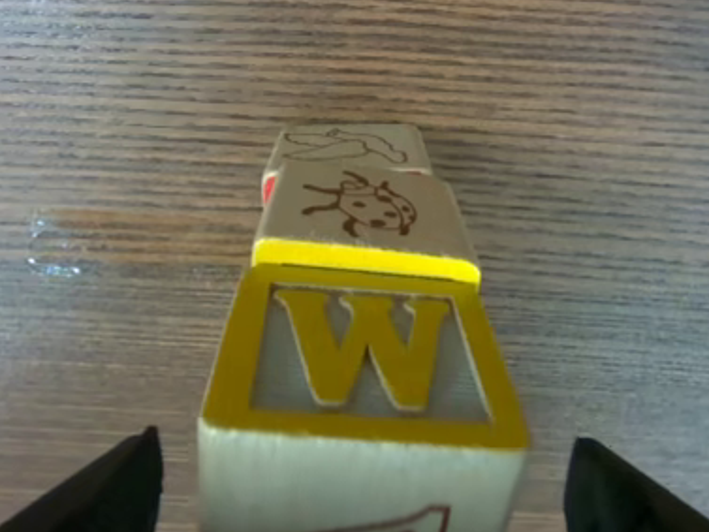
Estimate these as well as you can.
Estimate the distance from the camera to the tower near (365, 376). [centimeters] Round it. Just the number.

6

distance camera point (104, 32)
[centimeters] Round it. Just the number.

12

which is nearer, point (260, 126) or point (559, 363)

point (260, 126)

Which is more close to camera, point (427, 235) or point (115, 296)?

point (427, 235)

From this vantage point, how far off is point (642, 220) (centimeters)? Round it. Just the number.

14

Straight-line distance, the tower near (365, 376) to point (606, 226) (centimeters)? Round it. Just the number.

10

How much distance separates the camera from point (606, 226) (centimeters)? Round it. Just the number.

14

